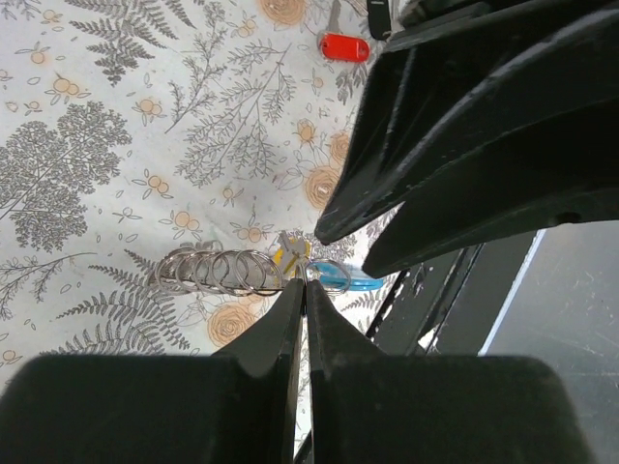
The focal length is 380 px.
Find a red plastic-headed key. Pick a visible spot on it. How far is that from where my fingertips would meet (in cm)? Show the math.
Where the fingertips would meet: pixel (302, 283), depth ≈ 14.9 cm
Red plastic-headed key: pixel (338, 47), depth ≈ 34.1 cm
Forward = object depth - fingertip depth = 34.1 - 14.9 = 19.2 cm
Right of the fingertips ≈ 2.9 cm
Down from the fingertips ≈ -19.1 cm
Distance = √(forward² + right² + down²) = √(19.2² + 2.9² + (-19.1)²) = 27.2 cm
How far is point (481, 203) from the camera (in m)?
0.135
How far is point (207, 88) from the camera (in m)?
0.311
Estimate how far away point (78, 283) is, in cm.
28.2
